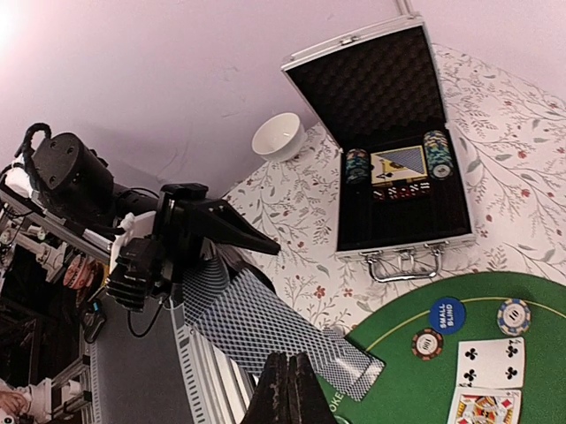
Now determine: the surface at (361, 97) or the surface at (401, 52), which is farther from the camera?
It's the surface at (361, 97).

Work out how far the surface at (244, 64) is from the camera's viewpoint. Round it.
Roughly 23 inches from the viewpoint.

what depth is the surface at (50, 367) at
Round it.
Approximately 86 inches.

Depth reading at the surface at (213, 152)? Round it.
I'd estimate 27 inches.

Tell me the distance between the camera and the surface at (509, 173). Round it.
About 15 inches.

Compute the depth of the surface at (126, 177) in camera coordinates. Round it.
The surface at (126, 177) sits about 26 inches away.

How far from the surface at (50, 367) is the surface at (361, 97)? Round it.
I'd say 142 inches.

